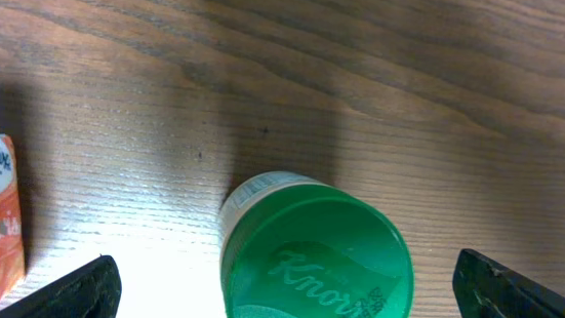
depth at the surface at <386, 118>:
20.2 cm
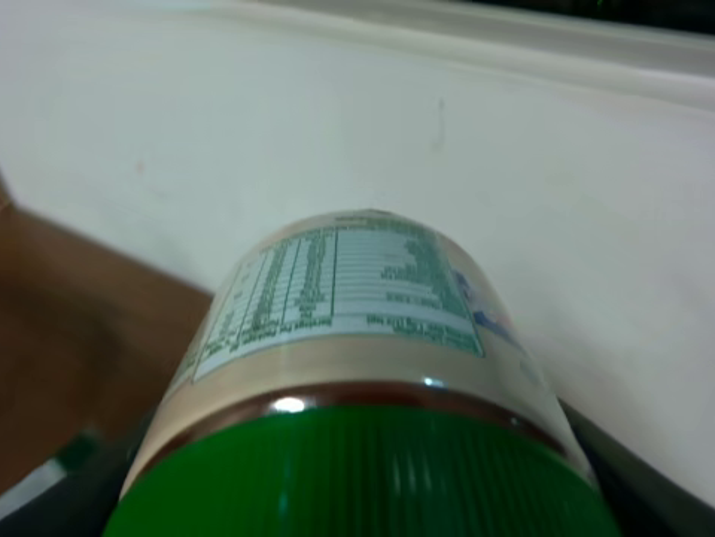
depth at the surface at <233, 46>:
41.5 cm
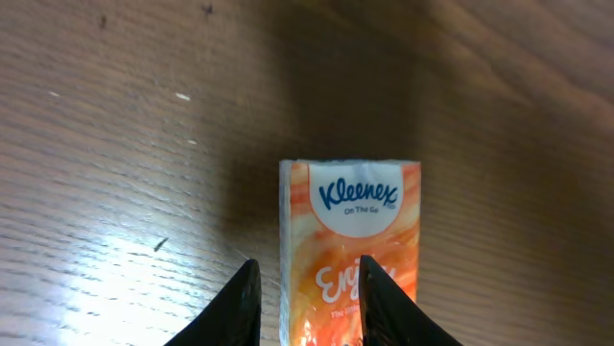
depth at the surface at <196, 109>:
12.3 cm
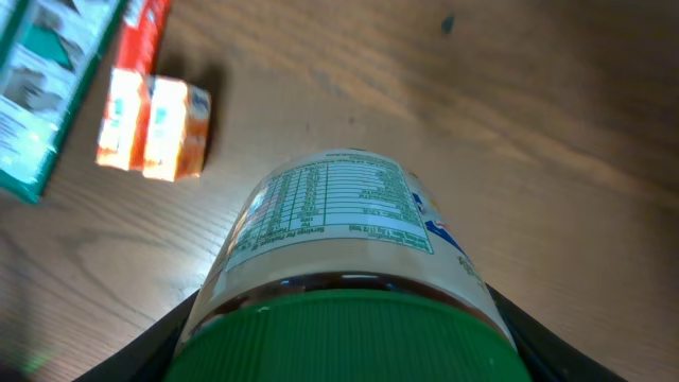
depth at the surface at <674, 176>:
27.4 cm
